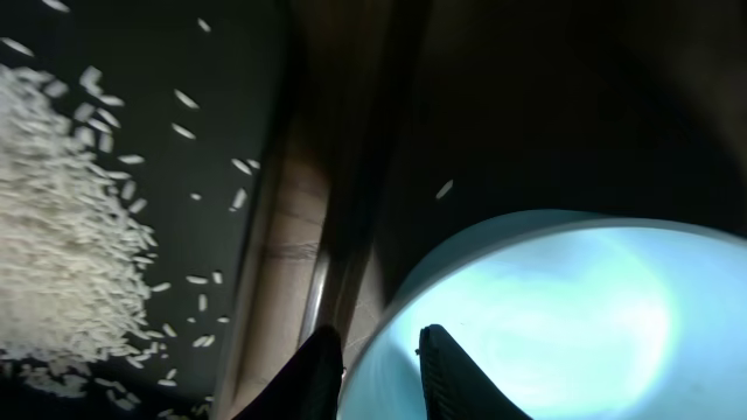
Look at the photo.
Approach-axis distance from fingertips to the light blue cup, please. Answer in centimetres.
I'd say 3.4 cm.

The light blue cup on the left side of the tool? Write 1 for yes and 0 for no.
0

